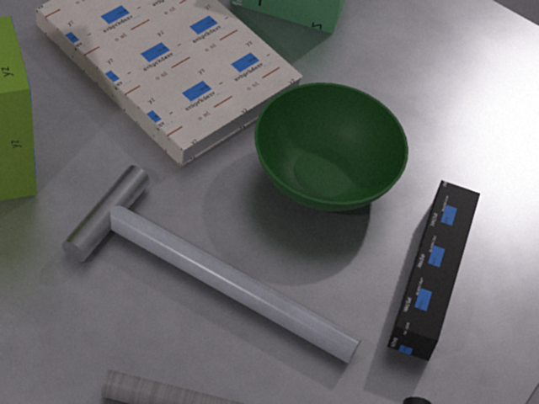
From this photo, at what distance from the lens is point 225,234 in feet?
3.828

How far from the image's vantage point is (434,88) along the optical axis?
1.315 meters

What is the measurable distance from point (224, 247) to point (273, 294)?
8.3 cm

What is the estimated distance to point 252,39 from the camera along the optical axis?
1289 millimetres

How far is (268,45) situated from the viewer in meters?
1.286

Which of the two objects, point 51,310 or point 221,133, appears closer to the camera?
point 51,310

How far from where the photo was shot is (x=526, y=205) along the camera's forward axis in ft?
4.048

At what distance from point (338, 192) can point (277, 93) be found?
0.130 metres

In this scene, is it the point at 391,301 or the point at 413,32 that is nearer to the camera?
the point at 391,301

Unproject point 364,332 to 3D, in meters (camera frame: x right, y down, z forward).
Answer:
(0.089, 0.123, 1.120)

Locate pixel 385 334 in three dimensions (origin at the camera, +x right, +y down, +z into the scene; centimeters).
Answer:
(10.9, 12.5, 112.2)

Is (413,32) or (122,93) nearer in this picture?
(122,93)

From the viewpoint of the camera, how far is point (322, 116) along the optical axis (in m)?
1.242

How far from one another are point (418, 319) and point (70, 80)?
0.452 meters

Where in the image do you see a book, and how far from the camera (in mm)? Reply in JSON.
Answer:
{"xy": [172, 66], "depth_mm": 1252}

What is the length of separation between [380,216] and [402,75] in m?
0.199

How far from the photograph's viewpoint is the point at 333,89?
1.228 metres

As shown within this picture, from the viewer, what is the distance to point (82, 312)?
1.096 m

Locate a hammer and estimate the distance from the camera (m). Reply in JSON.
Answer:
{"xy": [198, 264], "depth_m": 1.114}
